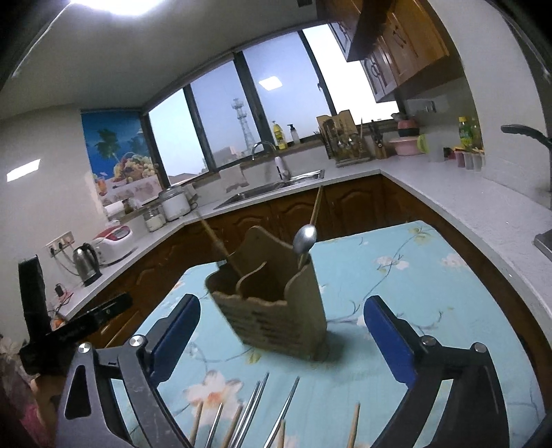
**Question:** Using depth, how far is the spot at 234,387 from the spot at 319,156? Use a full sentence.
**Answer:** As the crow flies, the spot at 234,387 to the spot at 319,156 is 168.3 cm.

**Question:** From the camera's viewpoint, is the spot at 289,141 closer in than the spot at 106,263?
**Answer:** Nope.

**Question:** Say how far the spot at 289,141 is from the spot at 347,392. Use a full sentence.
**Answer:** The spot at 289,141 and the spot at 347,392 are 182.4 cm apart.

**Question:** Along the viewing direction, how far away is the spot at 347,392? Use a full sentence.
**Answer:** Relative to the camera, the spot at 347,392 sits at a depth of 20.0 cm.

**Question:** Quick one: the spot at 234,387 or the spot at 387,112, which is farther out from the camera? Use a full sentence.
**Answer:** When the spot at 387,112 and the spot at 234,387 are compared by camera distance, the farther is the spot at 387,112.

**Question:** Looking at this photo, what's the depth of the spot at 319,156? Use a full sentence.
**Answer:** The z-distance from the camera to the spot at 319,156 is 163.4 cm.

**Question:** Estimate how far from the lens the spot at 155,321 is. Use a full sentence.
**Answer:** Looking through the camera, the spot at 155,321 is about 46.7 cm away.

